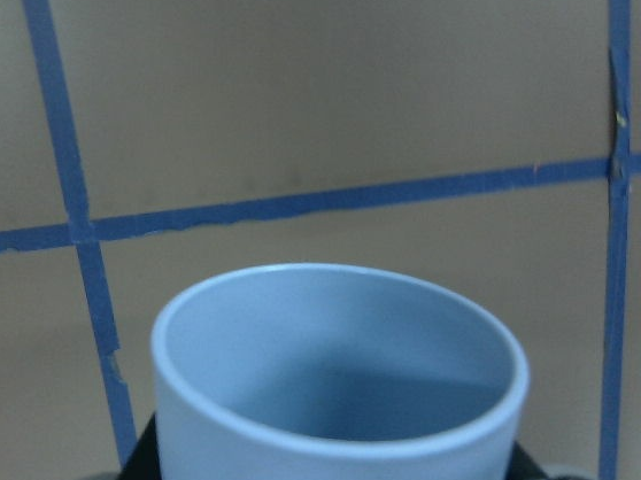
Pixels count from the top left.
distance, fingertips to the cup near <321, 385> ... 3.2 centimeters.
